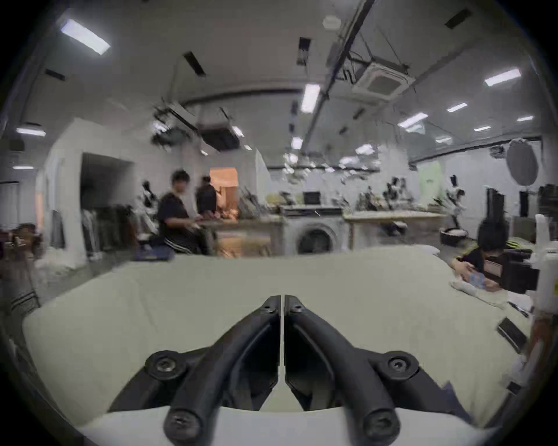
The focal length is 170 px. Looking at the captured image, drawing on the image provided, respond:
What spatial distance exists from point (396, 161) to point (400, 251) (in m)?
6.504

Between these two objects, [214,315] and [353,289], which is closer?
[214,315]

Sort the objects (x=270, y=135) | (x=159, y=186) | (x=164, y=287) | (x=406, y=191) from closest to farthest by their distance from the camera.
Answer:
(x=164, y=287), (x=159, y=186), (x=406, y=191), (x=270, y=135)

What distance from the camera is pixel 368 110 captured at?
5.776 m

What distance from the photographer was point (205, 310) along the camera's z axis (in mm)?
465

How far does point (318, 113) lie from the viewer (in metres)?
4.353

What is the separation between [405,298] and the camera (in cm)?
44.7

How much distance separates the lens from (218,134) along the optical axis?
15.780 ft

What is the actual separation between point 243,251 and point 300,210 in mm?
721

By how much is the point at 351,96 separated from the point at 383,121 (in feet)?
5.534

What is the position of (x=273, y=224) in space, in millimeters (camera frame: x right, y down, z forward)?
(-62, 9, 1631)

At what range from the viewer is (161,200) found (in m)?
1.477

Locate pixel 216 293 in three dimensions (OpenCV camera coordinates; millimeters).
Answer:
(-244, 273, 576)

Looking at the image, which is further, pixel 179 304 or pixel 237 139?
pixel 237 139

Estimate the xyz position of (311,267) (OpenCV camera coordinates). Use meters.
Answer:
(0.167, 0.231, 0.834)

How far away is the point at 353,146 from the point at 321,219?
27.056 ft

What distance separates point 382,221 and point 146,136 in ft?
22.134

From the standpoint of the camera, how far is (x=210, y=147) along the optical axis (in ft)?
20.064

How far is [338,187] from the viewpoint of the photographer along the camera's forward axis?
8130mm

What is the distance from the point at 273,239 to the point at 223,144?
5164 mm

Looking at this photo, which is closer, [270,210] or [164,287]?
[164,287]

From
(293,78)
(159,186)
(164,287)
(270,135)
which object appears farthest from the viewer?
(270,135)

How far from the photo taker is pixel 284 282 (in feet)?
2.249
